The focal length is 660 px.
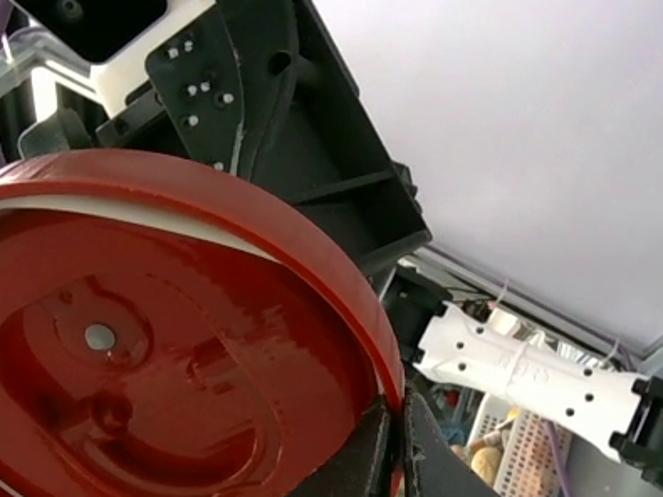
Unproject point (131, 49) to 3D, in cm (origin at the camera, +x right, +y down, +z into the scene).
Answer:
(-7.1, -7.1, 25.6)

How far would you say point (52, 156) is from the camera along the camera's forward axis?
0.134 m

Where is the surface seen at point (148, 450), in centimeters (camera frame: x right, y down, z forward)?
(-4.5, 5.0, 16.5)

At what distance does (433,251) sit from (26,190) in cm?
76.7

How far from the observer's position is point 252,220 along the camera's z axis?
0.416 ft

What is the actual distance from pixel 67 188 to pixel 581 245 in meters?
0.743

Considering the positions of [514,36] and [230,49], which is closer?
[230,49]

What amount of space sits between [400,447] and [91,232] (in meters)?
0.079

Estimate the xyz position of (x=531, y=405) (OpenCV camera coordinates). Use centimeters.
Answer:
(16.8, 13.2, 52.9)

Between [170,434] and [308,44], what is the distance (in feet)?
0.404

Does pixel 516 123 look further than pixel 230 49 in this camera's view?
Yes

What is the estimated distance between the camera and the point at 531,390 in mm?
529

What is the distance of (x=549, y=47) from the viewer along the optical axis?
64.1 centimetres

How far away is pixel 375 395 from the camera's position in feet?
0.479

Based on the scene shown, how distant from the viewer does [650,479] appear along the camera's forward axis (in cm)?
46.0

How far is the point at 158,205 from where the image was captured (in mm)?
123

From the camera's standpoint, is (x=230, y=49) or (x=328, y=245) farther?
(x=230, y=49)

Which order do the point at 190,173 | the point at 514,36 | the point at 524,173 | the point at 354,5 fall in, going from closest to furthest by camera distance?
the point at 190,173, the point at 514,36, the point at 354,5, the point at 524,173

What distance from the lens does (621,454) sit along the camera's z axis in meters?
0.466

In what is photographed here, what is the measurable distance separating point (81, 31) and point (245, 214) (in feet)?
0.522

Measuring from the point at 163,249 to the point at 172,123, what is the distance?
0.112 metres

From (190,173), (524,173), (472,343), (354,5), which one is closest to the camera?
(190,173)

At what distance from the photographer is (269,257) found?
0.126 m
